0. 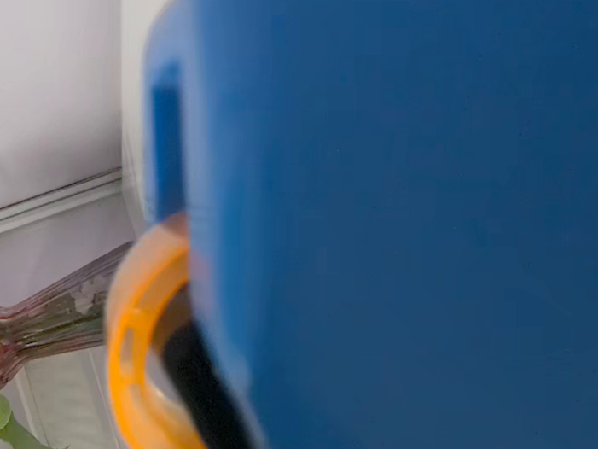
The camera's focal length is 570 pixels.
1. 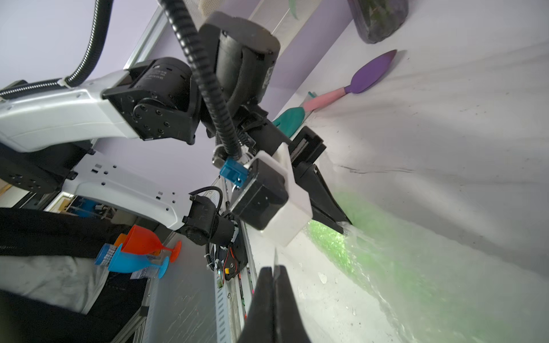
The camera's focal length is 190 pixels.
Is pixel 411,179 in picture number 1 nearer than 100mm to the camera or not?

no

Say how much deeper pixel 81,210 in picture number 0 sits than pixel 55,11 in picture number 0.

around 430mm

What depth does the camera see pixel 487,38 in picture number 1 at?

around 279mm

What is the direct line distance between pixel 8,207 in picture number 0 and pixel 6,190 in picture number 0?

around 78mm

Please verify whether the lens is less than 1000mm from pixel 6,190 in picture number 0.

yes

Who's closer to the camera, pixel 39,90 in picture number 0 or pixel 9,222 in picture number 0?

pixel 39,90 in picture number 0

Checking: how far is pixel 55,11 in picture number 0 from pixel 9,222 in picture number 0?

around 479mm

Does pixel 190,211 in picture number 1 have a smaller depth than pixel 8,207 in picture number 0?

yes

